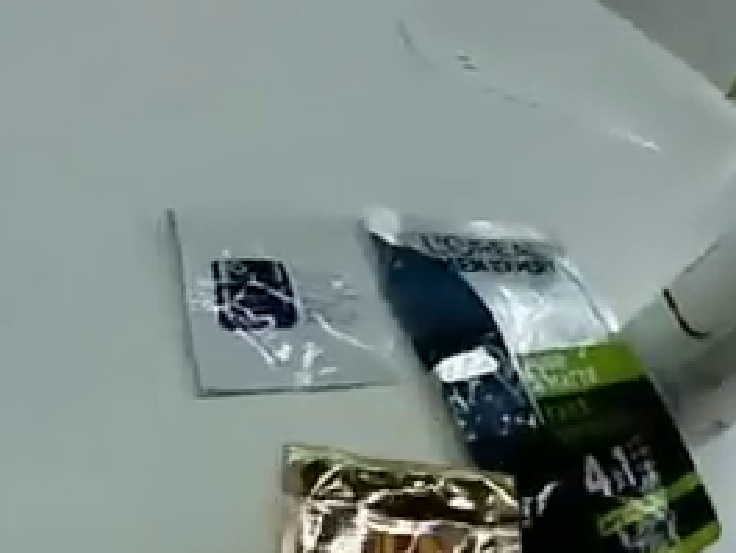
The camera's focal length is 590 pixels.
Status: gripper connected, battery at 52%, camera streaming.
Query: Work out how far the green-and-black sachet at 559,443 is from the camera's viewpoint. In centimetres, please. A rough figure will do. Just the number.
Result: 18
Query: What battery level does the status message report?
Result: 52%
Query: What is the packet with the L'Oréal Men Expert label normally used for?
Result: It holds a men's personal care product.
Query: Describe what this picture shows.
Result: Several shiny packets lie on a pale, glossy surface, with a white rounded object at the right edge.
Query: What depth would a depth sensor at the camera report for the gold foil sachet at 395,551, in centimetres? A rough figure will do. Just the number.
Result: 13
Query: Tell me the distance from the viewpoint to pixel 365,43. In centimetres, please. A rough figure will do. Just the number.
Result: 32
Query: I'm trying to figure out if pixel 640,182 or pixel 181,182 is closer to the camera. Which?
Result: pixel 181,182
